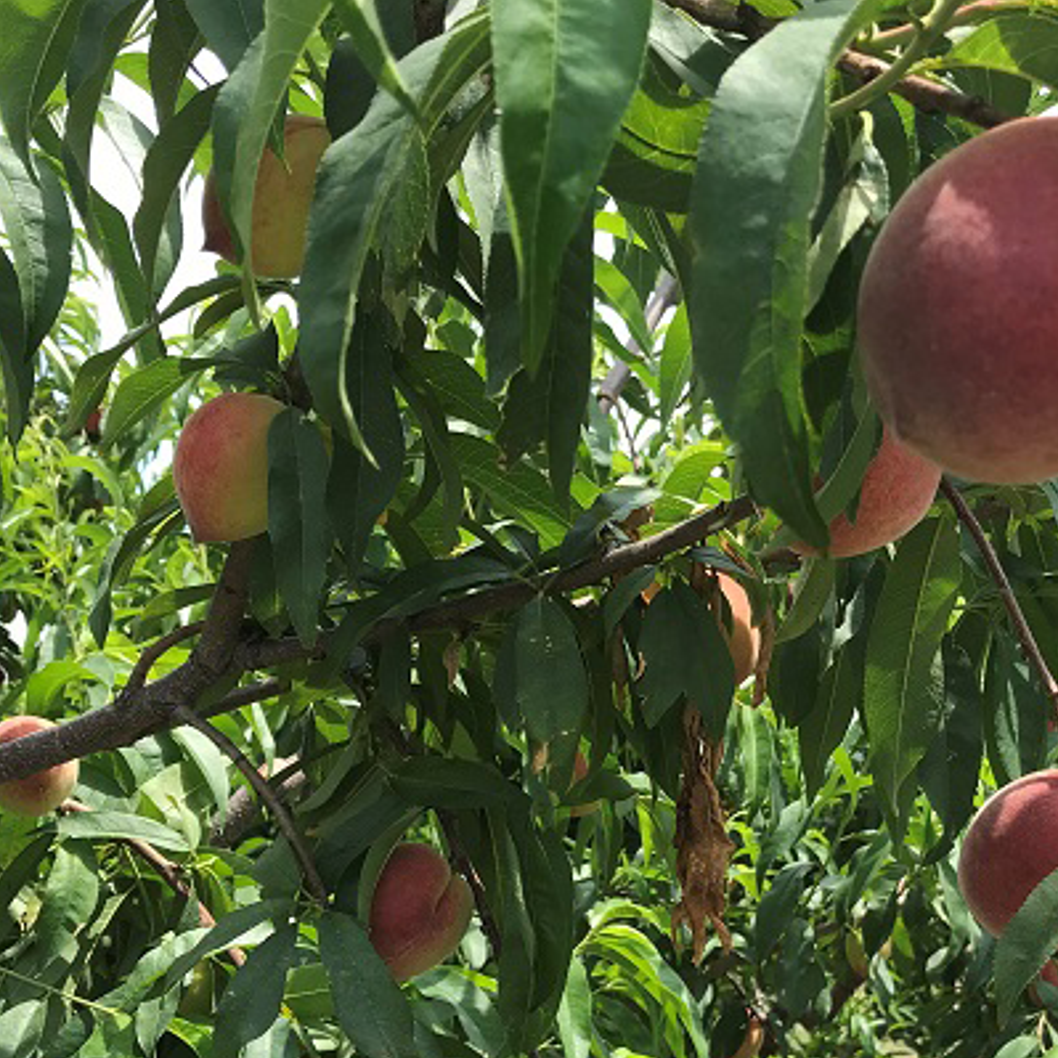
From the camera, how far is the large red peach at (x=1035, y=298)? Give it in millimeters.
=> 494 millimeters
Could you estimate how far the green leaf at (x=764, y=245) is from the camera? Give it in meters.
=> 0.471 meters
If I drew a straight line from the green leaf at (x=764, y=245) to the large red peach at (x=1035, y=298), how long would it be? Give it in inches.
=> 2.2 inches
